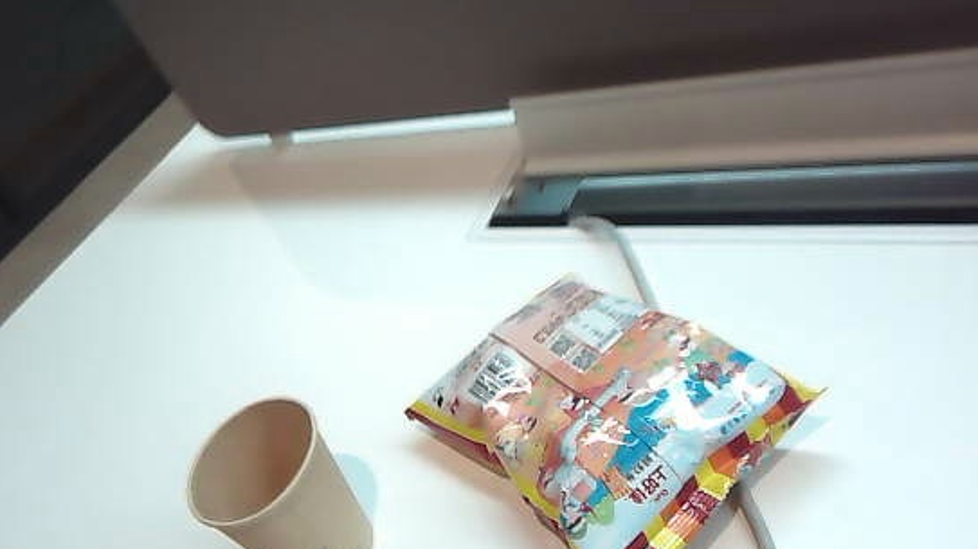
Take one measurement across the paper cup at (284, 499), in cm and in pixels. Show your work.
True size ~ 6.3 cm
Opposite edges: (225, 534), (338, 468)
Size in pixels = sqrt((338 - 225)**2 + (534 - 468)**2) = 131 px
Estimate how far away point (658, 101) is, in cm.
60.3
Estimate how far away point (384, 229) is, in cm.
70.1
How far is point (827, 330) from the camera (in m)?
0.45
